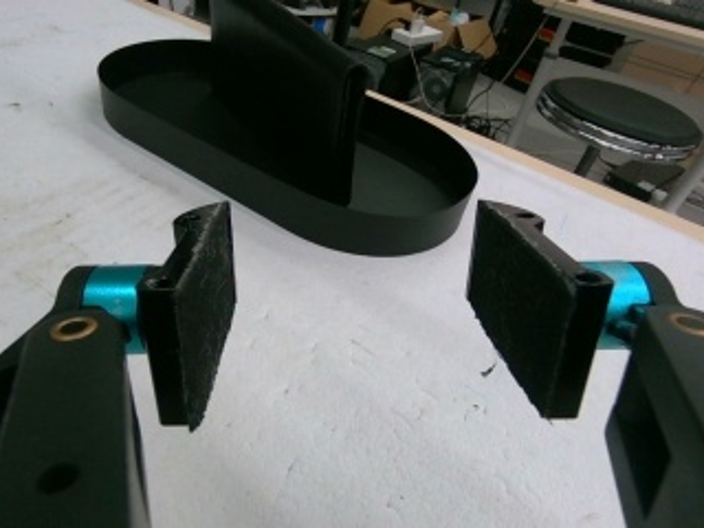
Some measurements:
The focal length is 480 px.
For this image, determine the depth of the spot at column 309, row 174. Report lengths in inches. about 12.1 in
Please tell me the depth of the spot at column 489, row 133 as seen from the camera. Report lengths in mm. about 2033 mm
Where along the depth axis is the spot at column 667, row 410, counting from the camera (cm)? about 6.5 cm
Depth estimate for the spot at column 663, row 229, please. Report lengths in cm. about 37.9 cm
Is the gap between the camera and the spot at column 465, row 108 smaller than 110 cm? no
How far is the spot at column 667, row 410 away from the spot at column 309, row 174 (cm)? about 26.3 cm
